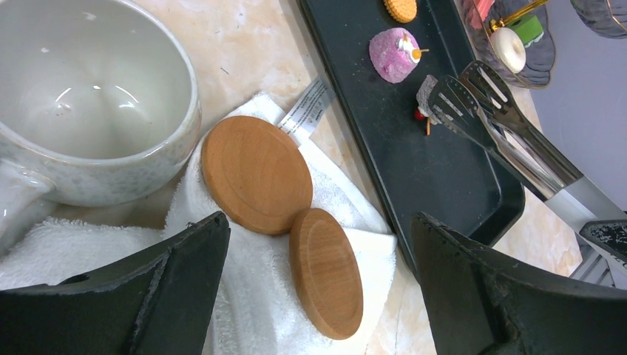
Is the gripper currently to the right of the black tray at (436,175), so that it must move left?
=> no
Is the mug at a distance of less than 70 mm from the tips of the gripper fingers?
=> no
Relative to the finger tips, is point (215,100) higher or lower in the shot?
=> Point (215,100) is higher in the shot.
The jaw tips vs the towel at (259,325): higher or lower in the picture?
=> In the picture, the jaw tips appear higher than the towel at (259,325).
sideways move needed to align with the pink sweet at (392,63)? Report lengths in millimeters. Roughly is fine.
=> From here, 76 mm right.
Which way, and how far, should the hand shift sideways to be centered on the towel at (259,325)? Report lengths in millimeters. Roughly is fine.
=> Around 28 mm left.
